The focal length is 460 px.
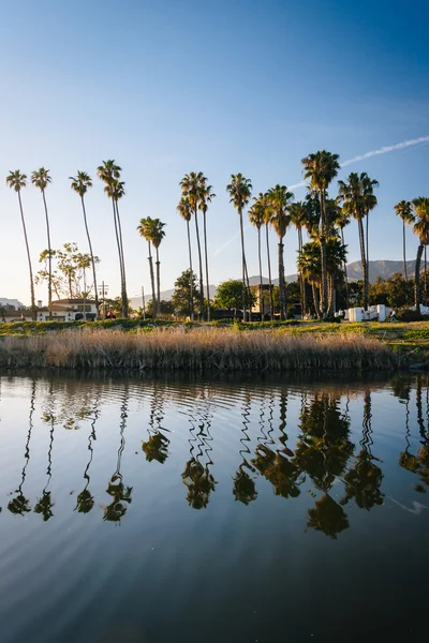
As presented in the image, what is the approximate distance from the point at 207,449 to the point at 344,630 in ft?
15.3

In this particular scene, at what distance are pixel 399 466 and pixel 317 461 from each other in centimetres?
117

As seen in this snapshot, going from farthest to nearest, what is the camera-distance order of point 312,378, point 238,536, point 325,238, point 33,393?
point 325,238 > point 312,378 > point 33,393 > point 238,536

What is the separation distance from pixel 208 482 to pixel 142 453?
1.77 m

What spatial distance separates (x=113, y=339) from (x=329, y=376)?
1107 centimetres

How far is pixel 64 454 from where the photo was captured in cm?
750

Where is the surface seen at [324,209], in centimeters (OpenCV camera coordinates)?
(1062, -1083, 4475)

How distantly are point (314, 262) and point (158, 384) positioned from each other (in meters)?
38.4

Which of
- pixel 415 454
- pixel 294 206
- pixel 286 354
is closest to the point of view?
pixel 415 454

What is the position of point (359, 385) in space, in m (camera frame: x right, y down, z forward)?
(5.04, 2.22, 16.08)

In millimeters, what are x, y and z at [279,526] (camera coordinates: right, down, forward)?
(671, 2124, 4789)

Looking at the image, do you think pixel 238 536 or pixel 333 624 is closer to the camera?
pixel 333 624

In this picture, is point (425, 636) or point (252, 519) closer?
point (425, 636)

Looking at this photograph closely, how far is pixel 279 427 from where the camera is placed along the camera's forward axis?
9.35m

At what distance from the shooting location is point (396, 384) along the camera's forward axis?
16.4 metres

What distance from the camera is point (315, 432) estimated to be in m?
8.88

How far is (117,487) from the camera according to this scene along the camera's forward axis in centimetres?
608

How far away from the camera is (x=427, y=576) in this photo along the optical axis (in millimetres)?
3828

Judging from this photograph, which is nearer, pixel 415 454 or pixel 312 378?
pixel 415 454

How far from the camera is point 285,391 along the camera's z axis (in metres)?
14.3

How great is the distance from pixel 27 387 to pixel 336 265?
42276 mm

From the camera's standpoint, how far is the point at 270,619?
3.30 m

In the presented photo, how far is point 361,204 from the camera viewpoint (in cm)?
4875
